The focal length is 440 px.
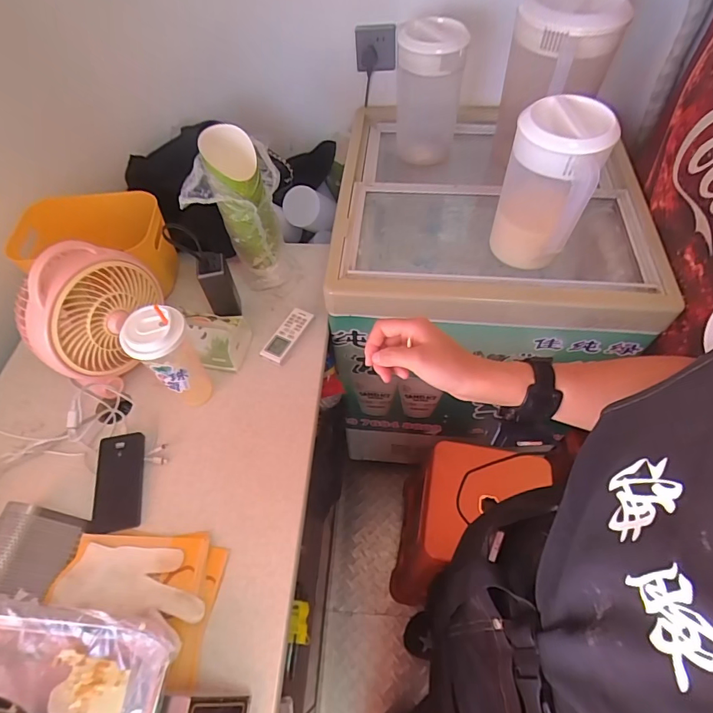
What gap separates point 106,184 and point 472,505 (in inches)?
44.23

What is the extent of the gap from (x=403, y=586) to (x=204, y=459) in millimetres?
781

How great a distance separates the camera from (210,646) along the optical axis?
1.821 feet

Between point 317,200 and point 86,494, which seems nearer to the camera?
point 86,494

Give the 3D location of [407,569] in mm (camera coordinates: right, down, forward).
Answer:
(136, 570, 1169)

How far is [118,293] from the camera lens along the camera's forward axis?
2.275 ft

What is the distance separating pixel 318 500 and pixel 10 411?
61.2 centimetres

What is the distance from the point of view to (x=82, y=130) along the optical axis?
35.06 inches

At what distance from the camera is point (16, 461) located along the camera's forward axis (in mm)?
702

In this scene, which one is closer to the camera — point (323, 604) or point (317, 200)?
point (317, 200)

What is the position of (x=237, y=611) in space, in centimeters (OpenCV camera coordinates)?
(-15.8, 34.0, 58.1)

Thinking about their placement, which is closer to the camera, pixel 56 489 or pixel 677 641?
pixel 677 641

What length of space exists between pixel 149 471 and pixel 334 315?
0.40 meters

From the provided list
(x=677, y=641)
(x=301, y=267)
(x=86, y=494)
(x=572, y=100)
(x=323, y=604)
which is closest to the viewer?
(x=677, y=641)

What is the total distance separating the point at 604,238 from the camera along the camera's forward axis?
0.87m

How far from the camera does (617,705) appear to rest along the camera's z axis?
9.17 inches

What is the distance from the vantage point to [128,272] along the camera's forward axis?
705 mm

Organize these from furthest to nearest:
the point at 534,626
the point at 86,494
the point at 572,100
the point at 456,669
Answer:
the point at 86,494
the point at 572,100
the point at 456,669
the point at 534,626

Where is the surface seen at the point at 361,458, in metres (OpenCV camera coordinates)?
(0.017, 0.335, 1.440)

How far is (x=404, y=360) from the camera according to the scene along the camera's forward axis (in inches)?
17.51

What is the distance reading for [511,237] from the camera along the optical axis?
0.72 metres

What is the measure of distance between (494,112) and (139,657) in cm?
121.6

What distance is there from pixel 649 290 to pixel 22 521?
97.6 cm
